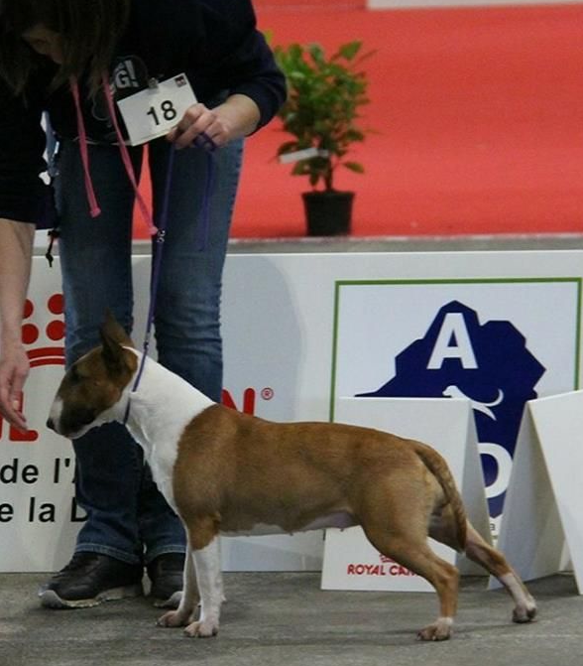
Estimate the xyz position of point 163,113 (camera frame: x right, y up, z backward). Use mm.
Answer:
(-278, 474, -8092)

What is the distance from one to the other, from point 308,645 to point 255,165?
596 inches

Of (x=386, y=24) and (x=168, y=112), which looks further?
(x=386, y=24)

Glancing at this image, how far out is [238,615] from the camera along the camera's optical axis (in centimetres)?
856

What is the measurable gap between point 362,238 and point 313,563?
9606mm

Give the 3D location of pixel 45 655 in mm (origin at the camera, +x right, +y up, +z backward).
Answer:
(-527, -689, -7991)

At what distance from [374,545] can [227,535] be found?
432mm

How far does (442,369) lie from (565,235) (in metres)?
9.13

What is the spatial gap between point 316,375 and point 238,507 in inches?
52.7

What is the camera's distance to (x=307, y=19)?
33663mm

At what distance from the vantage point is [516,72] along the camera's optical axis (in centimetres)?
2721

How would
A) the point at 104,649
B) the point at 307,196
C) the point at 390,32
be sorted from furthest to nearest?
1. the point at 390,32
2. the point at 307,196
3. the point at 104,649

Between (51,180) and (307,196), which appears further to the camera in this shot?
(307,196)

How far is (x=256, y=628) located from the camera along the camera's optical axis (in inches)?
328

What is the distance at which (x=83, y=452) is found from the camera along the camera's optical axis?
29.1 feet

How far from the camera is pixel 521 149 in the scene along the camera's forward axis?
899 inches

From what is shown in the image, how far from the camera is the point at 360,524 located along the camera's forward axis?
26.3ft

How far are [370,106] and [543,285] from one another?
16.0 metres

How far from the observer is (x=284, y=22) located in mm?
33692

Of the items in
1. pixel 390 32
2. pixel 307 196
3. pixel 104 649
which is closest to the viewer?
pixel 104 649

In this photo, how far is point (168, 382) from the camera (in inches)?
327

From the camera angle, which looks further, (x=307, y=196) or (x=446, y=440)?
(x=307, y=196)

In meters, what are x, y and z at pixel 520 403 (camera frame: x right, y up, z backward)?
(0.57, -0.18, -9.36)
